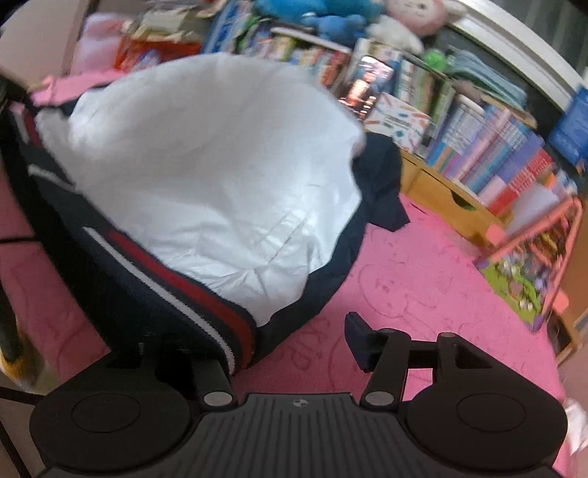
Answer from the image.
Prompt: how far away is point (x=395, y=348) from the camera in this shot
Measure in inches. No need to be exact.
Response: 3in

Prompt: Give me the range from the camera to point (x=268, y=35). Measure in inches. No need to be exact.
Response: 20in

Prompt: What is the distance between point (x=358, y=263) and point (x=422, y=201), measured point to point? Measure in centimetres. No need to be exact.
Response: 35cm

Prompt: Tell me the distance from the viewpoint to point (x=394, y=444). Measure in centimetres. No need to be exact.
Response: 4cm

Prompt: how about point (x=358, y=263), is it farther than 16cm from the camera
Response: Yes

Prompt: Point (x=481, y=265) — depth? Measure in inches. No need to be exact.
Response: 16in

